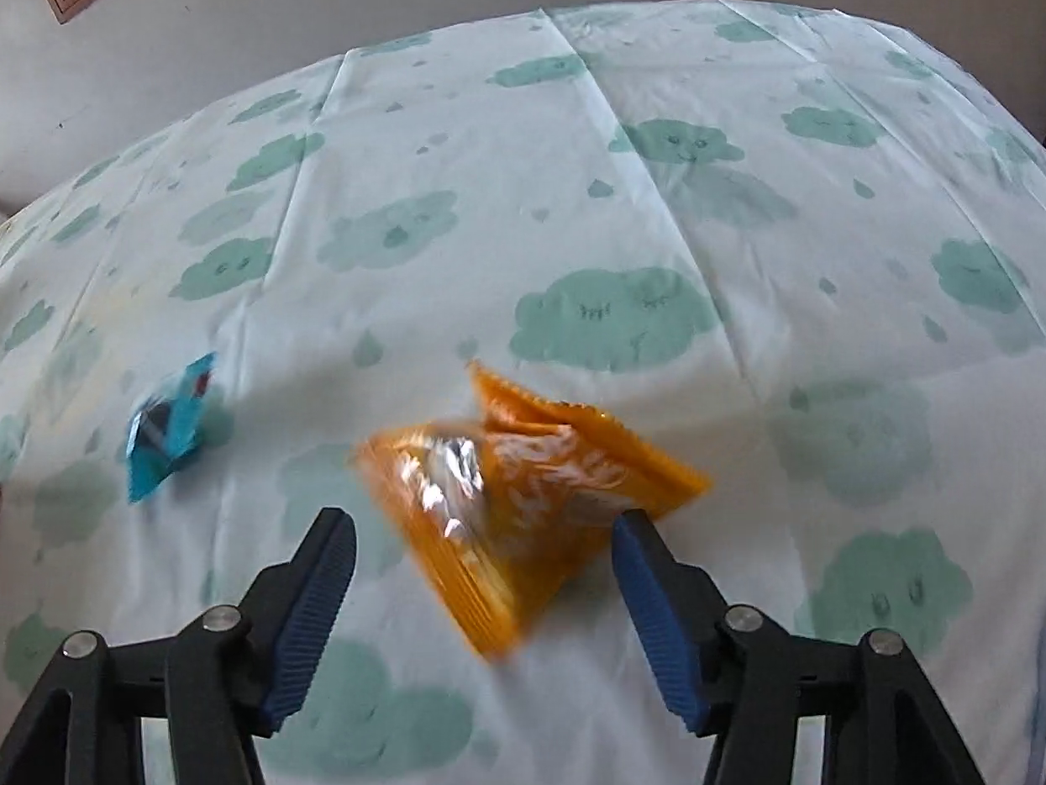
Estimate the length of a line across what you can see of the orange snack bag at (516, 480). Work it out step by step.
Physical size ≈ 5.8 cm
Edge pixels: (419, 560), (602, 411)
Size in the image = √((602 - 419)² + (560 - 411)²) = 236 px
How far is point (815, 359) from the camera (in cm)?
14.6
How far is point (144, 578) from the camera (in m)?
0.150
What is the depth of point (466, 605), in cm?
11.9
